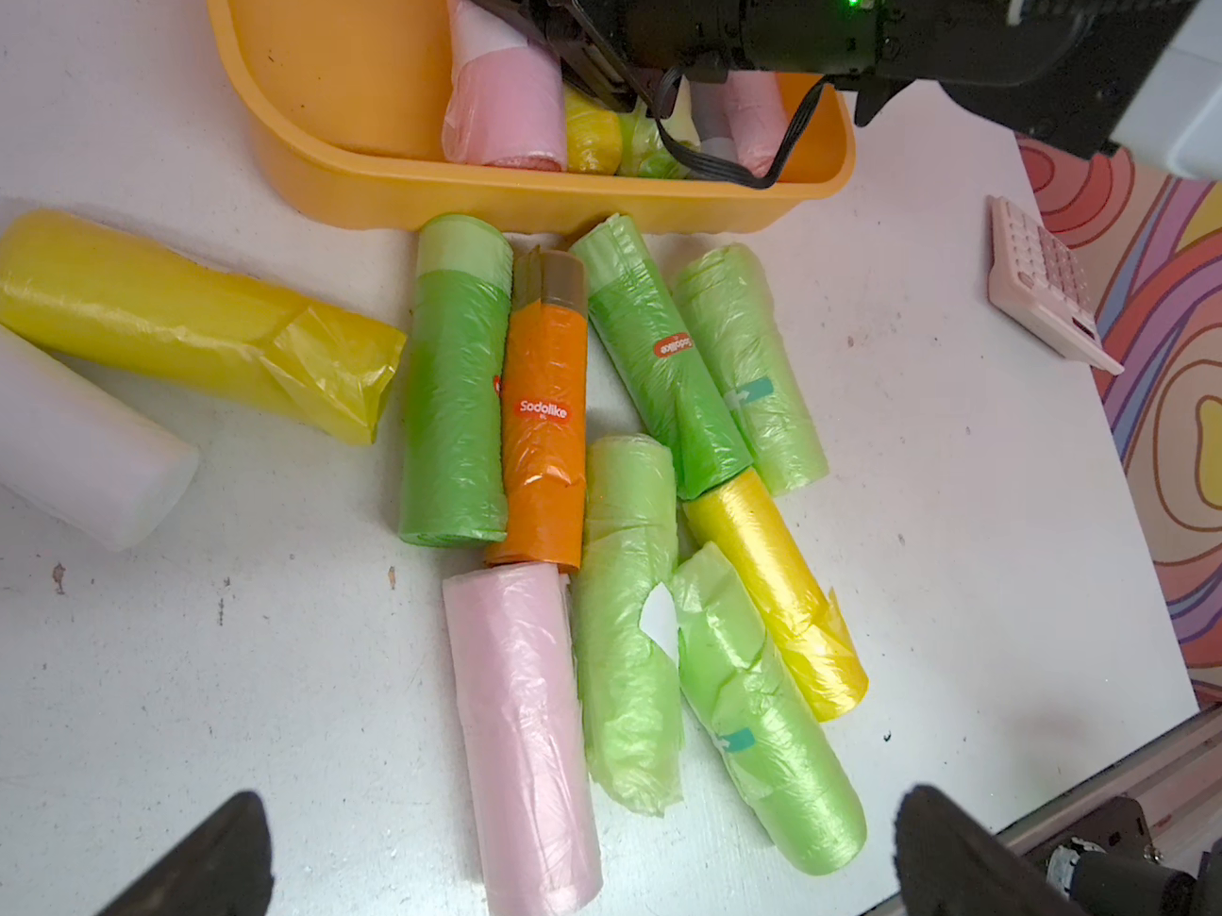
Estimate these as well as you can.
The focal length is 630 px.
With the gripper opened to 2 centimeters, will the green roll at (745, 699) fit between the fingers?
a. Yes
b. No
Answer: b
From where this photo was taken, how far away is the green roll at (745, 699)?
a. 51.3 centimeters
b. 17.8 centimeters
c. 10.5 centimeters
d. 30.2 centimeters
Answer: d
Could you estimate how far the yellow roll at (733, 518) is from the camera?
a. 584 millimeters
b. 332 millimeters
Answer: b
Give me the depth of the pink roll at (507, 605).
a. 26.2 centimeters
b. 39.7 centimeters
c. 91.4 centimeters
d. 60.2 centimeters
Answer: a
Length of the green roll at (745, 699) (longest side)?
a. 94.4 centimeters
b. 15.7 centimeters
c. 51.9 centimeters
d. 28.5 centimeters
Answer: b
